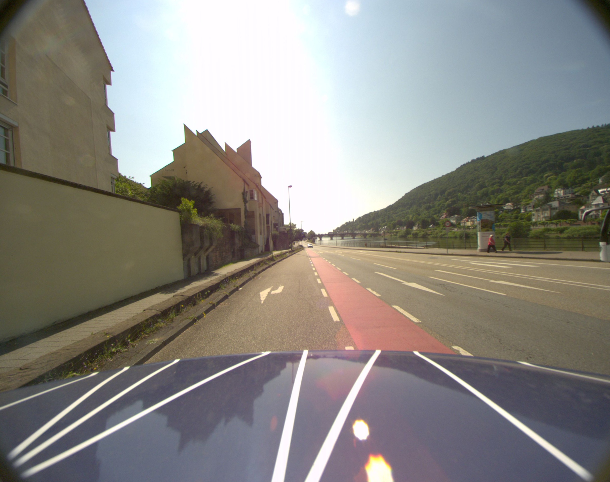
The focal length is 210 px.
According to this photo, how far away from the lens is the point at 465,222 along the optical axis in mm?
24462

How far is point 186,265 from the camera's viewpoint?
32.3 ft

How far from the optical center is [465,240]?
80.6 ft

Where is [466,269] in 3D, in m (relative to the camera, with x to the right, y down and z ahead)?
(8.70, 1.42, 11.67)

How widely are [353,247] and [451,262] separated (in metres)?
36.4

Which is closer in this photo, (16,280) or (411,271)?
(16,280)

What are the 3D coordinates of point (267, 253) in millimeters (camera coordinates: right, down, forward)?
(-5251, 1336, 29126)

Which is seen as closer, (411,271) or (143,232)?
(143,232)

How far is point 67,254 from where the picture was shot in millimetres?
4382

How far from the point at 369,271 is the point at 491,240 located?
1442 cm

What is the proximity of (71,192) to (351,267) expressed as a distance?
12.3 m

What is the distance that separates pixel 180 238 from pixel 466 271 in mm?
13632

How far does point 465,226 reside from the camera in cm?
2456

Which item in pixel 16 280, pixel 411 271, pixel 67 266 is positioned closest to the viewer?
pixel 16 280

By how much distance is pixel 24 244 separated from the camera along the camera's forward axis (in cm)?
367

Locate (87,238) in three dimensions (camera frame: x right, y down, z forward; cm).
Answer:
(-494, -10, 484)

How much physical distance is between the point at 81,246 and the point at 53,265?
675 millimetres

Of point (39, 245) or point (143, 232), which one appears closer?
point (39, 245)

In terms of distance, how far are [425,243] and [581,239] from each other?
46.7 feet

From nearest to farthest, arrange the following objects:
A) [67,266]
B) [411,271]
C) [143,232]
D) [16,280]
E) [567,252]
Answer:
[16,280], [67,266], [143,232], [411,271], [567,252]

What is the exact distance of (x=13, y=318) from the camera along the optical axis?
3487 millimetres

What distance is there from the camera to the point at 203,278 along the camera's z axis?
410 inches

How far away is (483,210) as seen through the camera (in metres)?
19.4
